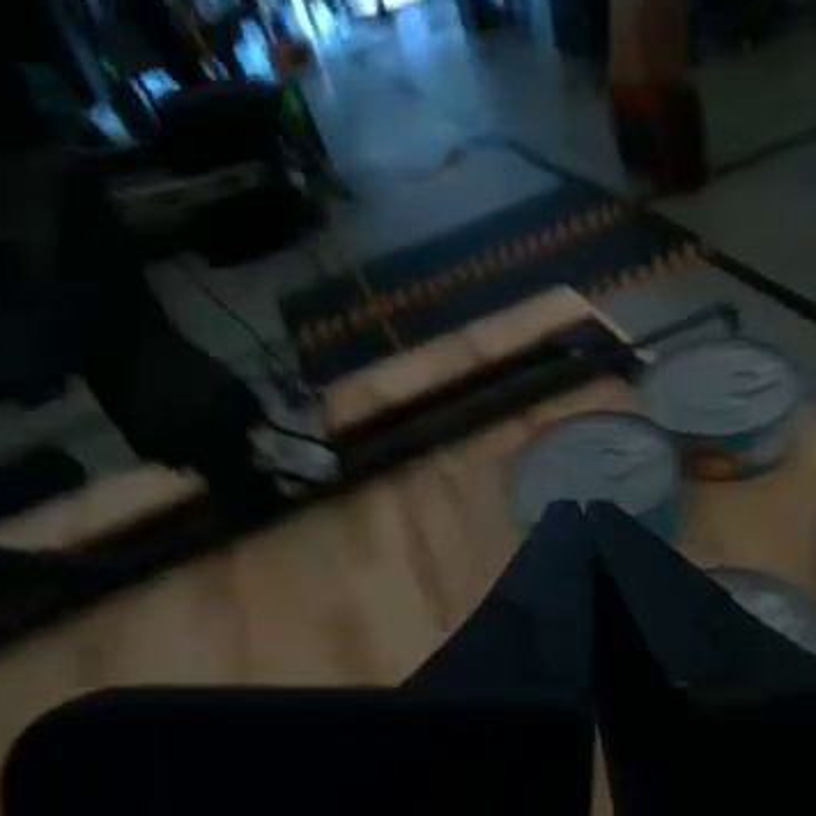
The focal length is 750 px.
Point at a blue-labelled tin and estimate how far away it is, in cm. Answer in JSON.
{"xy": [603, 456], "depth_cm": 38.0}
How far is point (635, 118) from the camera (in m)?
3.030
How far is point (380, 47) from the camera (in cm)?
495.6
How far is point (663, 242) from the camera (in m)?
2.698
